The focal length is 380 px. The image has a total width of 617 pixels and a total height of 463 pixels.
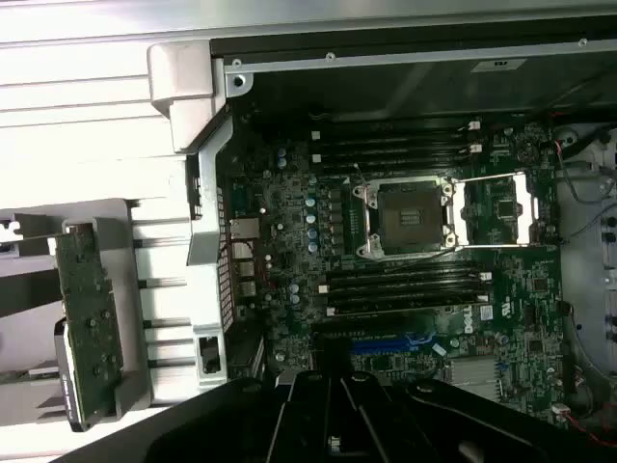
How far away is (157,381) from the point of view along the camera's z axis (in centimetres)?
37.3

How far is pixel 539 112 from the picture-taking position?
0.345 metres

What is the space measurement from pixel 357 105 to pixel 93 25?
27.0 cm

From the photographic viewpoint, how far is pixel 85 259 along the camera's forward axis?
0.313m

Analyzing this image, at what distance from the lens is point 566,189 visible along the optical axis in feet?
1.168

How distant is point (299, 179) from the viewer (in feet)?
1.155

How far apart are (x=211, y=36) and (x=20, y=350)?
35.6 centimetres

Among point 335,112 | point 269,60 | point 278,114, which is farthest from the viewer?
point 335,112

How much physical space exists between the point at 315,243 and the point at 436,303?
0.412 feet

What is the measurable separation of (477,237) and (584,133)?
0.149 meters

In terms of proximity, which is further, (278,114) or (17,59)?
(17,59)

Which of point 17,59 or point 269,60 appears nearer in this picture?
point 269,60

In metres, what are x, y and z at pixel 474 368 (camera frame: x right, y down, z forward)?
(0.157, 0.124, 0.353)

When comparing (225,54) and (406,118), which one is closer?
(225,54)

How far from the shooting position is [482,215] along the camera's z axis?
354 millimetres

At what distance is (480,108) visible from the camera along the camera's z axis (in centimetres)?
33.4

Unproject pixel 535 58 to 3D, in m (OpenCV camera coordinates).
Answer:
(0.128, -0.100, 0.211)

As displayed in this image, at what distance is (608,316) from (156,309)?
44.4cm

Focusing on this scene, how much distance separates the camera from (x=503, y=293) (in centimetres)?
35.7

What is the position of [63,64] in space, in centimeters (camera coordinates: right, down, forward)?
(-23.6, -16.6, 36.3)

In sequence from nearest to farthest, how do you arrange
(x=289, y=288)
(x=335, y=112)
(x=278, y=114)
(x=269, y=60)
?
1. (x=269, y=60)
2. (x=278, y=114)
3. (x=335, y=112)
4. (x=289, y=288)

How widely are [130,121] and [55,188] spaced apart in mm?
99

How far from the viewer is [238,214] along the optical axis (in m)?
0.339
